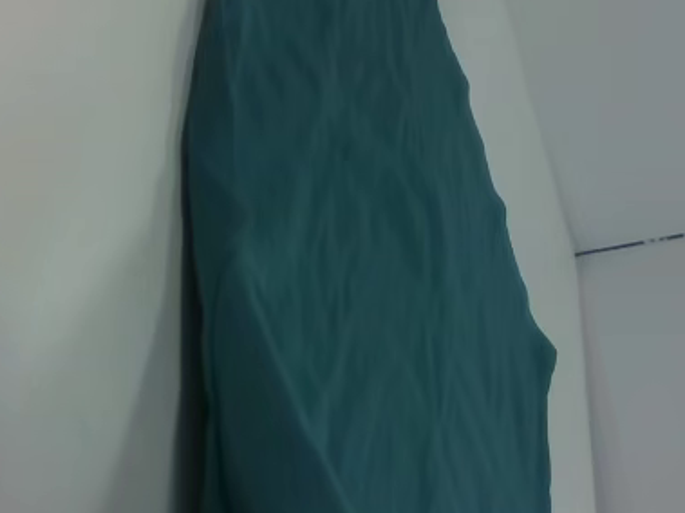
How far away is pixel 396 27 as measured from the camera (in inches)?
23.16

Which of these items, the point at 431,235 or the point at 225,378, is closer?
the point at 225,378

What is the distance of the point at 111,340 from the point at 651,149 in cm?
100.4

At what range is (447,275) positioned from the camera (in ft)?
1.985

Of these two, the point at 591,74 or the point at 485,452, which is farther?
the point at 591,74

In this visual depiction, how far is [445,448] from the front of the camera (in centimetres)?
53.0

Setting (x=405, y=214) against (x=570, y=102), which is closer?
(x=405, y=214)

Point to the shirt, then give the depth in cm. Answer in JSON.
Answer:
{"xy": [358, 324], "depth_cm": 43.5}

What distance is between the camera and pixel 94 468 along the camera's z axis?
233 mm

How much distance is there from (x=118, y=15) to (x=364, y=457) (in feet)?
0.644

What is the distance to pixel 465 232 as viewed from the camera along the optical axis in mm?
679

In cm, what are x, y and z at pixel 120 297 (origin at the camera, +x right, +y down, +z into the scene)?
(-5.3, 1.0, 25.8)

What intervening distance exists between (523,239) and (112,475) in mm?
713

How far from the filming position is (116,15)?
0.285m

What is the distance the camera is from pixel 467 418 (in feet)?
1.925

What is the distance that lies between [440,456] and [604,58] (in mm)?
680

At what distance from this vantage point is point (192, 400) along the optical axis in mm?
285

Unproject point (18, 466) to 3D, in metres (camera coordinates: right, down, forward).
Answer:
(-0.062, 0.041, 0.207)
